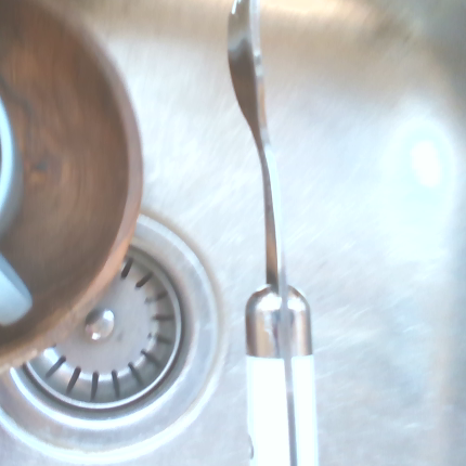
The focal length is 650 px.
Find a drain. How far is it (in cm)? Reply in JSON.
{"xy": [118, 357], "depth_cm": 32.0}
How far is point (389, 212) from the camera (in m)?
0.312
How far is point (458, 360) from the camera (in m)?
0.304
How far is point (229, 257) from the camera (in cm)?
30.9
